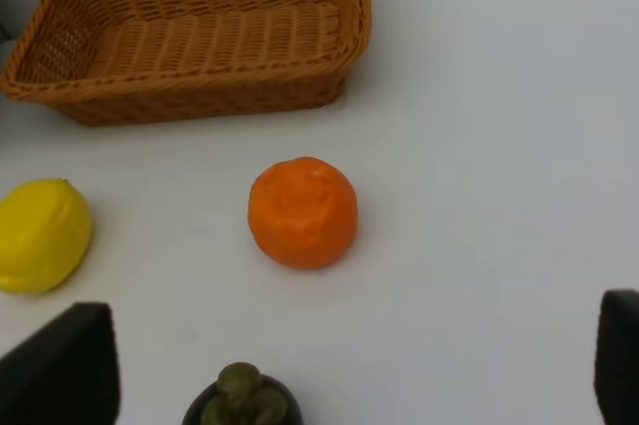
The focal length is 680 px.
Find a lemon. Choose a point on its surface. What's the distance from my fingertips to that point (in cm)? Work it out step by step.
Where the fingertips would meet: pixel (358, 332), depth ~ 12.0 cm
Lemon: pixel (36, 235), depth ~ 43.8 cm
Ahead = object depth - fingertip depth = 43.8 - 12.0 = 31.8 cm
Right of the fingertips ~ -19.3 cm
Down from the fingertips ~ 1.8 cm
Total distance = sqrt(ahead**2 + right**2 + down**2) = sqrt(31.8**2 + (-19.3)**2 + 1.8**2) = 37.2 cm
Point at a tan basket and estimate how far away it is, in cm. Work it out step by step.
Position in the image: (189, 91)
Edge pixels: (10, 53), (370, 13)
Span in the image = sqrt((370 - 10)**2 + (53 - 13)**2) = 362 px
Physical span ~ 29.0 cm
Depth = focal length * physical span / span in the image = 680 * 29.0 / 362 = 54.5 cm
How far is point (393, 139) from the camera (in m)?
0.510
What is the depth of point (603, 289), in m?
0.406
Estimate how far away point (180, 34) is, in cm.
65.3
